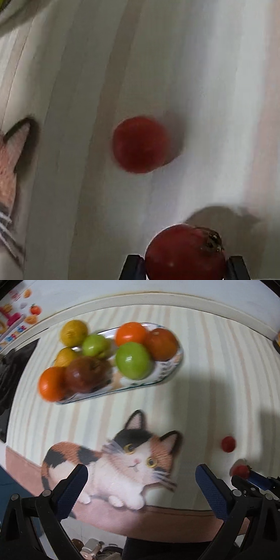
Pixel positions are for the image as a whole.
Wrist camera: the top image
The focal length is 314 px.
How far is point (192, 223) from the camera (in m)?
0.144
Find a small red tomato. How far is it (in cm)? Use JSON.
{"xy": [185, 269], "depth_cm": 10.7}
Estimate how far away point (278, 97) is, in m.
0.135
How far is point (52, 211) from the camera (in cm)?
17.1
